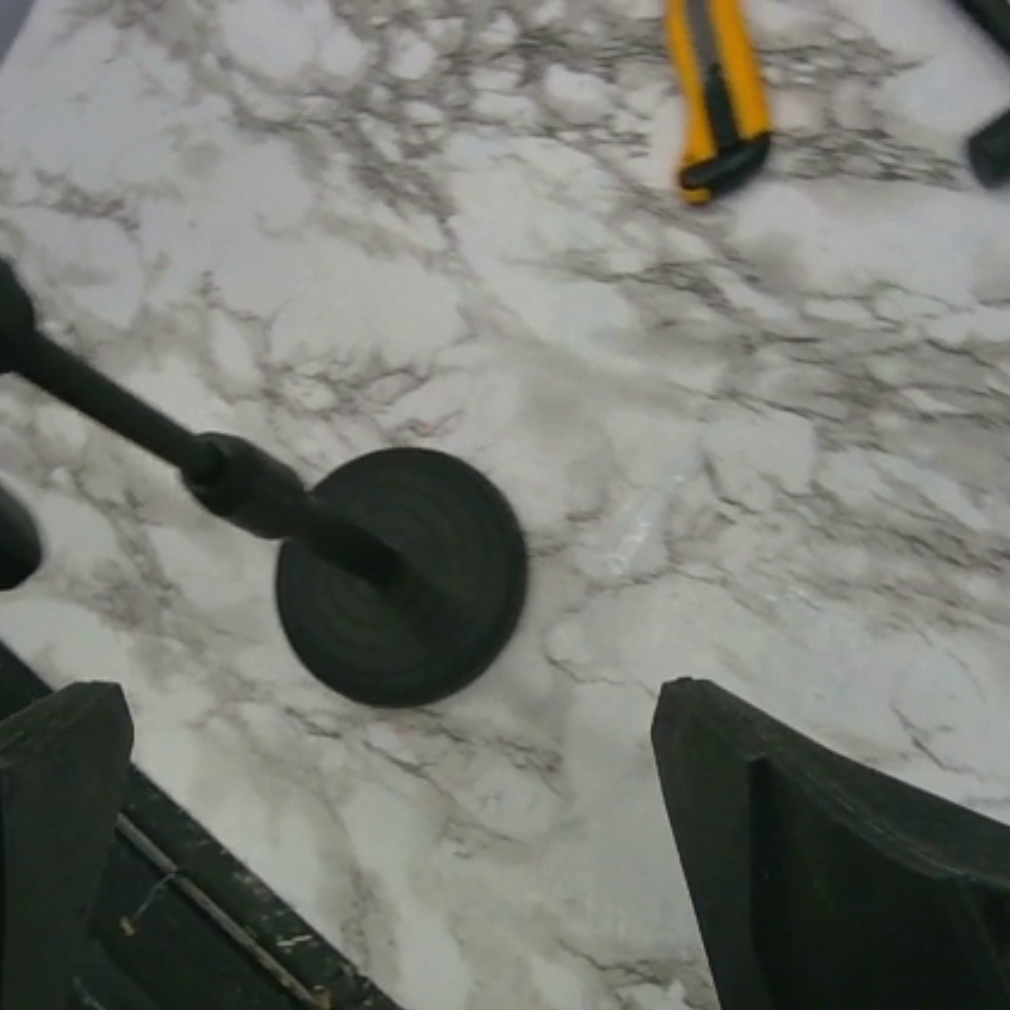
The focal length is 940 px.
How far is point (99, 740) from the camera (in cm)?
13.6
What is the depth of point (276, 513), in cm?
28.3
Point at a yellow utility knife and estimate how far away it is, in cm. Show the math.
Position in the image: (726, 130)
Endpoints: (689, 101), (765, 96)
Apparent size = √((765 - 689)² + (101 - 96)²) = 76 px
Actual size ≈ 2.9 cm
Depth = focal length · actual size / apparent size = 940 · 2.9 / 76 = 35.9 cm
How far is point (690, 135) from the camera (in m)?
0.374
